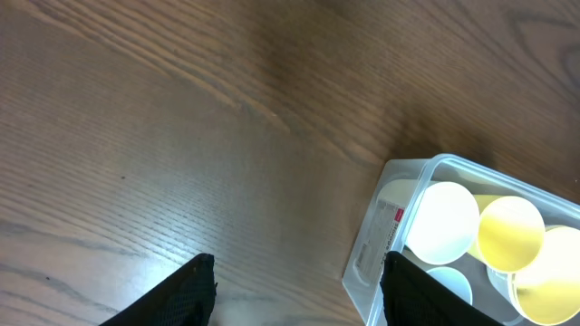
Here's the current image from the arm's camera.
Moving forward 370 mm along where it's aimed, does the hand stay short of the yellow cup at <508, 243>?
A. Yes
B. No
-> B
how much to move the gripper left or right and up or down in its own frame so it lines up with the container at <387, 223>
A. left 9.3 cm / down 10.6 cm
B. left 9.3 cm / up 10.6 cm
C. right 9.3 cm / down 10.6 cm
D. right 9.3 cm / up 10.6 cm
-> C
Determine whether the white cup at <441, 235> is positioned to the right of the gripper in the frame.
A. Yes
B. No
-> A
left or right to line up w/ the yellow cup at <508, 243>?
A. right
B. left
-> A
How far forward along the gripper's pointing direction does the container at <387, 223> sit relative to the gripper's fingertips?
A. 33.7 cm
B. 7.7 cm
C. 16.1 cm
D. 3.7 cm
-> C
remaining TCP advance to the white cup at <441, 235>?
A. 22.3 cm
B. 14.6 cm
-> B
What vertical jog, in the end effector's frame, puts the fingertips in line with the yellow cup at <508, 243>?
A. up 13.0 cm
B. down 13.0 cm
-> B
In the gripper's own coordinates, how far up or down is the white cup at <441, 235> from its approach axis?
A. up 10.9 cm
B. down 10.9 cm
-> B
